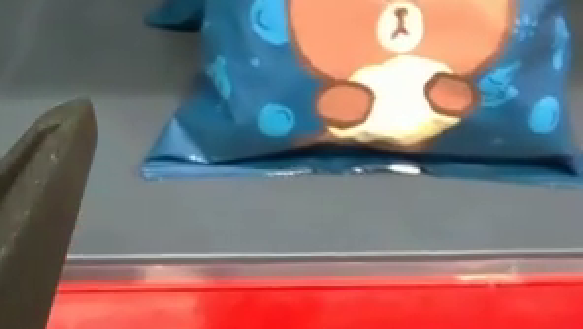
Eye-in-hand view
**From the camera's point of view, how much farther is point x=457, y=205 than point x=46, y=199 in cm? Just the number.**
17.0

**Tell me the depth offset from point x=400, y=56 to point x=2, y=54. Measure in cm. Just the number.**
10.2

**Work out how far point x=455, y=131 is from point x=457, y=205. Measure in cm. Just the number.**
3.5

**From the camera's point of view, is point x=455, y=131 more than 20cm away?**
yes

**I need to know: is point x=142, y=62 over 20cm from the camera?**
yes

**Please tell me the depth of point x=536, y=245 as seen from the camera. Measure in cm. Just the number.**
26.1

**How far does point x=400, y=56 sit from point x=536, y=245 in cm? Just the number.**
9.6

